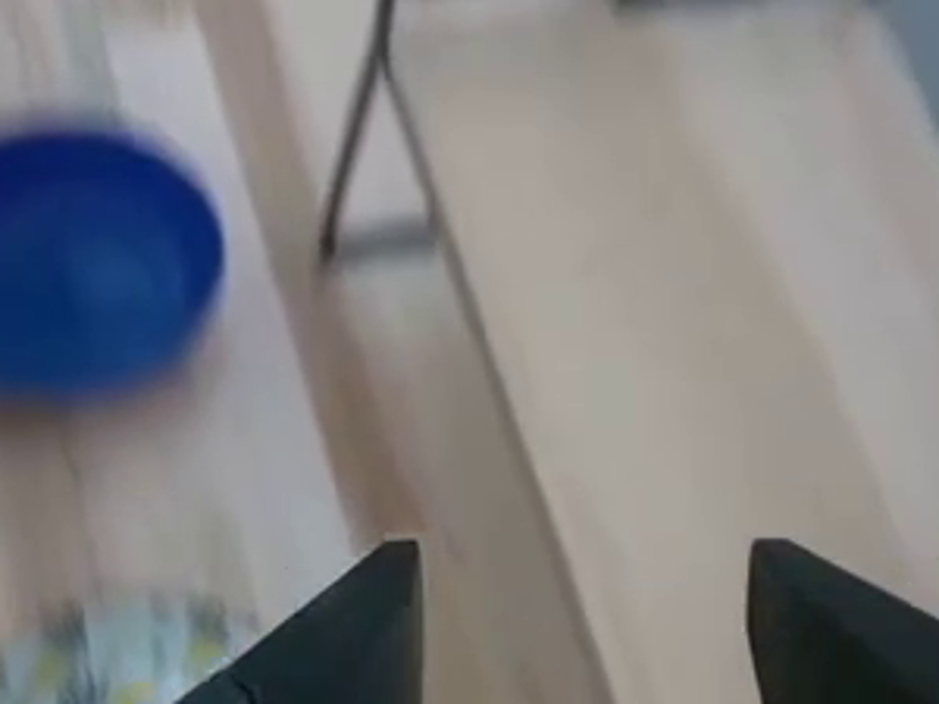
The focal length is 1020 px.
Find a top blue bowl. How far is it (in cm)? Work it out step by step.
Location: (57, 242)
Opposite edges: (59, 129), (59, 395)
Size in pixels = 395 − 129 = 266 px
Actual size ≈ 11.0 cm
Distance from the camera = focal length × actual size ÷ size in pixels = 1020 × 11.0 ÷ 266 = 42.2 cm
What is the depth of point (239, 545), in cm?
41.1
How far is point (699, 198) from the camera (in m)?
0.34
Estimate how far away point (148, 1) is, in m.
0.50
